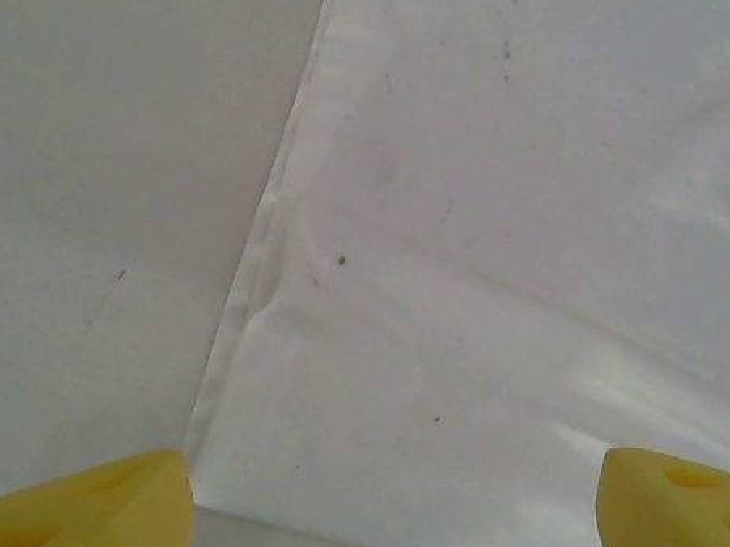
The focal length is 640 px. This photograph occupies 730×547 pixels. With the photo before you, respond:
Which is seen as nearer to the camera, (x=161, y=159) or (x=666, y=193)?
(x=161, y=159)

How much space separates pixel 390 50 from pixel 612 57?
12.3cm

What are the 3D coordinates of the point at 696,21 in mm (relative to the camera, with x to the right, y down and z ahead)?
(184, -139, 338)

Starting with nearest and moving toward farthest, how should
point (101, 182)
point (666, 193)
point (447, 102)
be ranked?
1. point (101, 182)
2. point (447, 102)
3. point (666, 193)

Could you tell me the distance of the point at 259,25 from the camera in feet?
0.793

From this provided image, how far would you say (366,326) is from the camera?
0.228 metres

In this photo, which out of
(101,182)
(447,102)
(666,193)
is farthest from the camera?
(666,193)

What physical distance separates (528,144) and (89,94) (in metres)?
0.175

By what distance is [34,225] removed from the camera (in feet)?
0.649

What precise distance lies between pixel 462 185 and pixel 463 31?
7.5 centimetres

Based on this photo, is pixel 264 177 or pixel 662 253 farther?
pixel 662 253

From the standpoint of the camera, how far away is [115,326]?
19.9cm

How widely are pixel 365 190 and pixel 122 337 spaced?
0.100 metres

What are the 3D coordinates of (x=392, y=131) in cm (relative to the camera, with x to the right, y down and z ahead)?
(1.1, -5.6, 25.2)

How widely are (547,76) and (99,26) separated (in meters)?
0.190

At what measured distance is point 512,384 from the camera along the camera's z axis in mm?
243

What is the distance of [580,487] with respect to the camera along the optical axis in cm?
24.3

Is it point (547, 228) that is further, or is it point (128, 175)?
point (547, 228)

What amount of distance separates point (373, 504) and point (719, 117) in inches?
10.54

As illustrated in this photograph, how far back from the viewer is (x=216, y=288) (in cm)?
21.3

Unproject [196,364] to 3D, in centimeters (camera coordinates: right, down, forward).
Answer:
(-5.3, 2.9, 20.5)

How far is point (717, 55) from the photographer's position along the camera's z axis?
0.338 m

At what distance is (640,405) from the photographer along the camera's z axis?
0.861 feet
